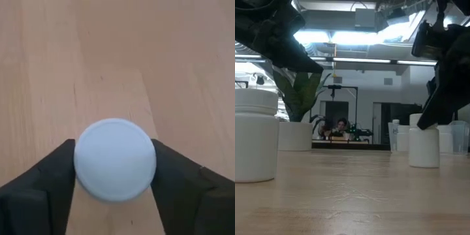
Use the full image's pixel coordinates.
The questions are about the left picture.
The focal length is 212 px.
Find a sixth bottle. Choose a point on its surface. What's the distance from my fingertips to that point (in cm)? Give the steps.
Where the fingertips would meet: pixel (110, 153), depth ≈ 10.9 cm
Sixth bottle: pixel (114, 159), depth ≈ 8.6 cm
Ahead = object depth - fingertip depth = 8.6 - 10.9 = -2.3 cm
Right of the fingertips ≈ 0.0 cm
Down from the fingertips ≈ -0.2 cm
Total distance = √(ahead² + right² + down²) = √((-2.3)² + 0.0² + (-0.2)²) = 2.3 cm
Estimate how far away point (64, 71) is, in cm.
17.7
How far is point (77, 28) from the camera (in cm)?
18.9
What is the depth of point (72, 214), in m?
0.145
